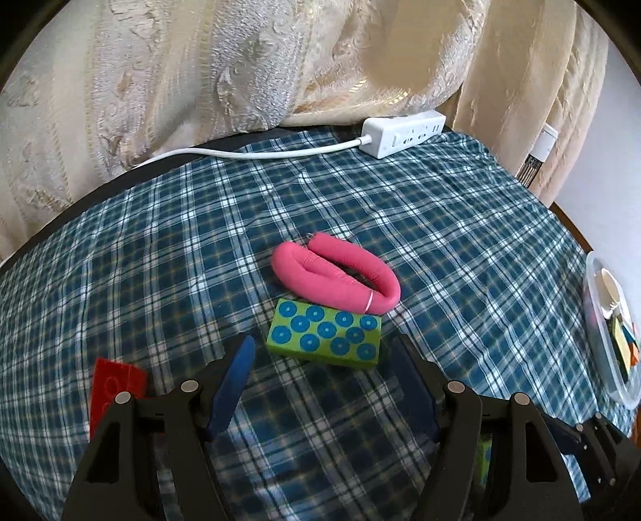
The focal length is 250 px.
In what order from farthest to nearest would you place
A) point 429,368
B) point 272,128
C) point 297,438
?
point 272,128
point 297,438
point 429,368

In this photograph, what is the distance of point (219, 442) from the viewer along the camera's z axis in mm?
101

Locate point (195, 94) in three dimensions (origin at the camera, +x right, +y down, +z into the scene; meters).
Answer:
(-0.134, -0.188, 0.186)

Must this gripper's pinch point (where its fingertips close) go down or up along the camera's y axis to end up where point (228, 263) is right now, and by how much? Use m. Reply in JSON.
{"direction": "up", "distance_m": 0.040}

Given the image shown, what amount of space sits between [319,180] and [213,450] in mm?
236

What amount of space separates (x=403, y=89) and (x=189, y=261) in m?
0.291

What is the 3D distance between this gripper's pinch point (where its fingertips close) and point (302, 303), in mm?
21

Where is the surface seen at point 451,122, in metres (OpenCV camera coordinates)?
(0.259, -0.295, 0.375)

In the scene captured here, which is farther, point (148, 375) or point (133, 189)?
point (133, 189)

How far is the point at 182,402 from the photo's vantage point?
2.50 inches

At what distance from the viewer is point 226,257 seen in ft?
0.559

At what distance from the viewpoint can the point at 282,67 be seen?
0.588 ft

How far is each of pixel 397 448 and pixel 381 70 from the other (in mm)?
383

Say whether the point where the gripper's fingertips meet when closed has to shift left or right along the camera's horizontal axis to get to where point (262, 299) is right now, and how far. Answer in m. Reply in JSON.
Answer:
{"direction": "left", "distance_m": 0.037}

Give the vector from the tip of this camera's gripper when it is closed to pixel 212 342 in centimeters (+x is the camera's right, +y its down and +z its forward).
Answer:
(-6.6, 0.8, 0.4)

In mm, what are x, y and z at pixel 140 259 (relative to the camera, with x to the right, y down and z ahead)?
(-148, -10, 163)

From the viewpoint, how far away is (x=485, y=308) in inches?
6.14

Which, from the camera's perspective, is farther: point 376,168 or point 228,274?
point 376,168

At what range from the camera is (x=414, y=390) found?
8.2 cm

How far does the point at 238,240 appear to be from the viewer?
7.09 inches

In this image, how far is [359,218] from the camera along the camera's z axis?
20.2 centimetres

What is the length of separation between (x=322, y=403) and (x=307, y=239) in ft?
0.377

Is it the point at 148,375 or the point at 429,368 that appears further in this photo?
the point at 148,375

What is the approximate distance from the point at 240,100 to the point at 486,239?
11.44 inches

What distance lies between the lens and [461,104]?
1.132ft

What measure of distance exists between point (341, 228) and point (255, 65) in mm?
183

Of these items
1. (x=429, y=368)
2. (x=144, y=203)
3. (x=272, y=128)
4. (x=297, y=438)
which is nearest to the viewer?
(x=429, y=368)
